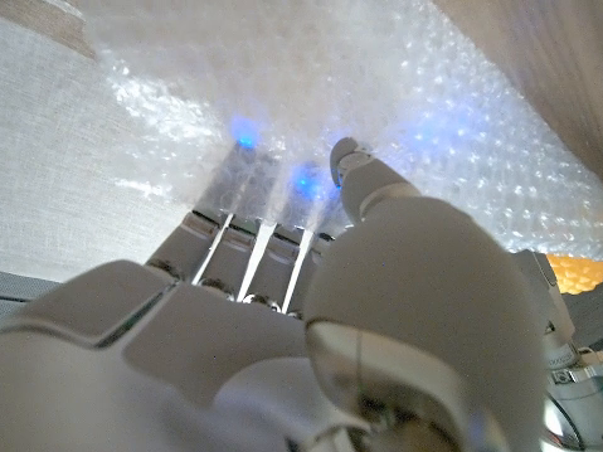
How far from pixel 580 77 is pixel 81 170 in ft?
2.36

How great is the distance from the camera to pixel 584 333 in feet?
4.91

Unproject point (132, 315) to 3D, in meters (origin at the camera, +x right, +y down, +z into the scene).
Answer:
(-0.037, 0.018, 0.059)

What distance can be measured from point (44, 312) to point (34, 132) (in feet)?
2.13

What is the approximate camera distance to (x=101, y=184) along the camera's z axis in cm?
58.3

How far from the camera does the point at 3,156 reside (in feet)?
1.63

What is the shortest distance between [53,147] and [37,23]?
7.76 inches

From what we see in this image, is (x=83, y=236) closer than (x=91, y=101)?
No

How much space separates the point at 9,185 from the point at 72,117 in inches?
8.04

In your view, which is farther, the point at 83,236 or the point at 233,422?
the point at 83,236

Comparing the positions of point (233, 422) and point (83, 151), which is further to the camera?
point (83, 151)

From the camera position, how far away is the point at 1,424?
3.8 cm

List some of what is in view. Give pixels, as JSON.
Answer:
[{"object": "wrap", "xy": [427, 115]}]

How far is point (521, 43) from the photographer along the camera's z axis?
14.6 centimetres

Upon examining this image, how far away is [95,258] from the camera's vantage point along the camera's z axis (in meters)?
0.69

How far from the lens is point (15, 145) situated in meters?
0.49

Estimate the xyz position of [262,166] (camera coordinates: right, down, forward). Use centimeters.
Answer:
(-1.8, -2.5, 12.7)

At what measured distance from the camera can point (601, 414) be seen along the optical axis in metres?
0.23
